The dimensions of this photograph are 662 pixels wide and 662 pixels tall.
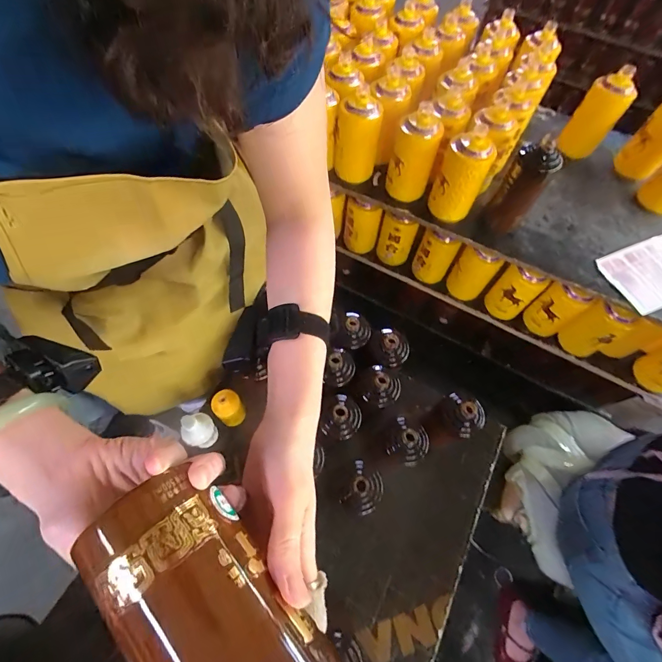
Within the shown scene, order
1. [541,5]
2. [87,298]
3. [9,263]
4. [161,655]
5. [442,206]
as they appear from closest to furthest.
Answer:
[161,655] → [9,263] → [87,298] → [442,206] → [541,5]

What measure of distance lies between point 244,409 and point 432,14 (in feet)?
3.559

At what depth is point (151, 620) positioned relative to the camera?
18.3cm

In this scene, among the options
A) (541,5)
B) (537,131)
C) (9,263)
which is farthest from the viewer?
(541,5)

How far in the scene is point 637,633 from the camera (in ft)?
2.052

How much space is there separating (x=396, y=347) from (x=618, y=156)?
83.2cm

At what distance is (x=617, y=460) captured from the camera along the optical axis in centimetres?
74.0

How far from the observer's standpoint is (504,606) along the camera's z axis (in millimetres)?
1056

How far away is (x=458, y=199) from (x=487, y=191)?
11.3cm

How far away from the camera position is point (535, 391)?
1106mm

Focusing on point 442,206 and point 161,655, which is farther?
point 442,206

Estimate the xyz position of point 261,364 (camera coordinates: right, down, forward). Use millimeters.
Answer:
(-130, 62, 653)

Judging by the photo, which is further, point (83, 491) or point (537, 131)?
point (537, 131)

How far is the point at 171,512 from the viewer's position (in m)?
0.197

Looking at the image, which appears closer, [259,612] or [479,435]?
[259,612]

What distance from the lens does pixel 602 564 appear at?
0.661 metres

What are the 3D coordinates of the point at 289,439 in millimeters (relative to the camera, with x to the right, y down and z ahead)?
(-31, 81, 259)

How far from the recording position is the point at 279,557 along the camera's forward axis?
207 mm

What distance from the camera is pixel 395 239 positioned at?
88.3cm

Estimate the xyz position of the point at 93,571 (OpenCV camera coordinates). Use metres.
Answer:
(-0.131, 0.133, 0.193)

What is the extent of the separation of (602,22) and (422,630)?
2.343 metres

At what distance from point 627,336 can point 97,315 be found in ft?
3.255

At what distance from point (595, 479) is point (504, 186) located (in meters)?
0.610
